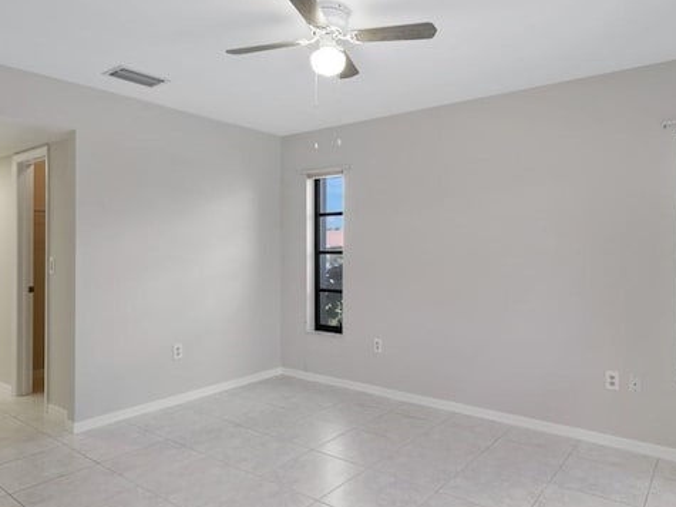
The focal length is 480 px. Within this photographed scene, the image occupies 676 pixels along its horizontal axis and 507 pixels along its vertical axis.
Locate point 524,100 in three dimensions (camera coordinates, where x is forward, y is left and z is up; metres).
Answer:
(3.65, -1.46, 1.20)

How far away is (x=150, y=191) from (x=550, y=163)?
129 inches

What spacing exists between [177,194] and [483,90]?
9.11ft

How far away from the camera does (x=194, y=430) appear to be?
146 inches

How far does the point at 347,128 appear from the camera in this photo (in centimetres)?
477

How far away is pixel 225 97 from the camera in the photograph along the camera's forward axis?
3988 mm

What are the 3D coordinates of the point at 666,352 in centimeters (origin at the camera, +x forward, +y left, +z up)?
(304, -217, -65)

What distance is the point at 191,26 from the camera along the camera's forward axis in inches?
108

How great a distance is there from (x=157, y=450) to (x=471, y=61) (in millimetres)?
3389

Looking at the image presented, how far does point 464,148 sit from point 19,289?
4.23m

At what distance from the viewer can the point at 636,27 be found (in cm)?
259

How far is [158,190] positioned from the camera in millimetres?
4244

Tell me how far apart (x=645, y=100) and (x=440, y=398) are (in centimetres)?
276

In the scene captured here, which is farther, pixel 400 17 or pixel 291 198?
pixel 291 198

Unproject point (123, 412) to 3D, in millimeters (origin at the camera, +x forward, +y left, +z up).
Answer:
(4001, 1740, -1290)

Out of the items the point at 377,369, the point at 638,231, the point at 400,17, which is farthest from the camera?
the point at 377,369

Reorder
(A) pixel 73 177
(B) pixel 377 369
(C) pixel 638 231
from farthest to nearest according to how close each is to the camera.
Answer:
(B) pixel 377 369, (A) pixel 73 177, (C) pixel 638 231

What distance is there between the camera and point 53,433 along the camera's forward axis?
3.69m

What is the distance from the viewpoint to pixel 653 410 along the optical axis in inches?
121

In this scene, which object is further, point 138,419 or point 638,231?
point 138,419

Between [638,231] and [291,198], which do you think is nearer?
[638,231]

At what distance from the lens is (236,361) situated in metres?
4.92

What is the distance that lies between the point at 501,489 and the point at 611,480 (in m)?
0.69
